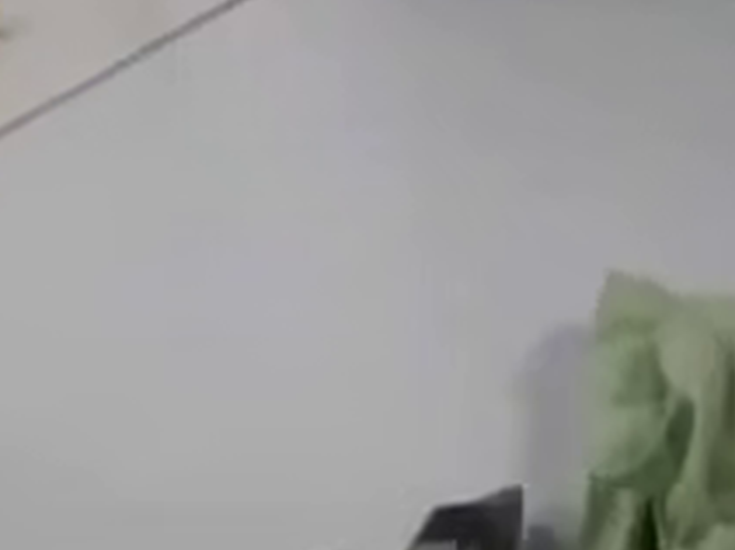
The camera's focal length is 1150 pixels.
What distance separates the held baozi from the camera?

I don't see the held baozi anywhere in the frame.

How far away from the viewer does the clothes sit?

23 centimetres, roughly.

